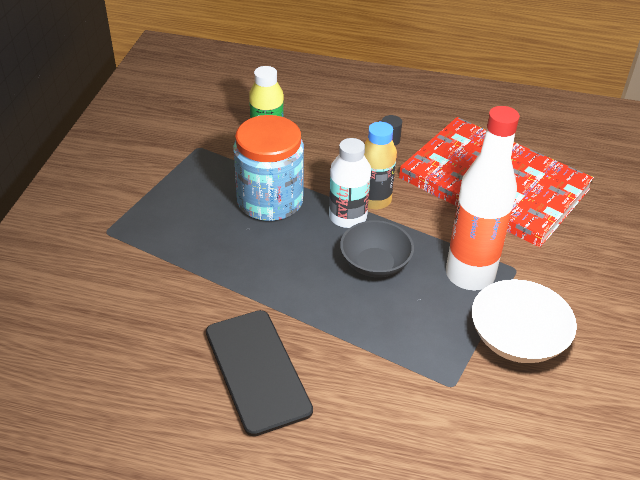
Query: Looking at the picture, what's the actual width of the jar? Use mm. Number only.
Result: 83
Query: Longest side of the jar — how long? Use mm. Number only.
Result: 131
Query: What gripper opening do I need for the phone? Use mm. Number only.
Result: 73
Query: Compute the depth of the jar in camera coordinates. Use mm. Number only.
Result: 990
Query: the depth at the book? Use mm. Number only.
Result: 1109
